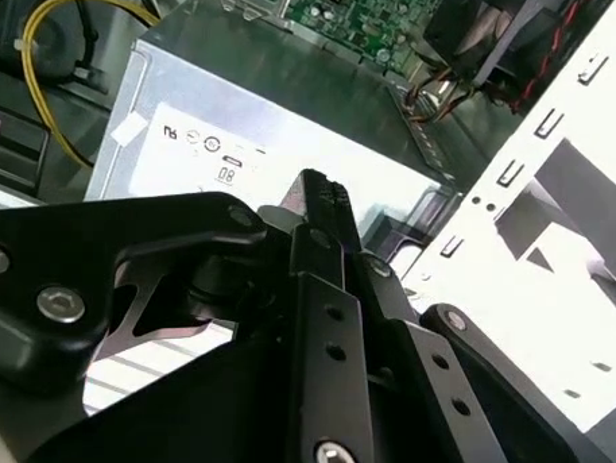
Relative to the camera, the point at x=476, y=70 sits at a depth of 20.4 cm.
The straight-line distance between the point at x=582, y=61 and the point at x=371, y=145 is 7.9 cm.
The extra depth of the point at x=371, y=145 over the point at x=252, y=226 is 10.4 cm.
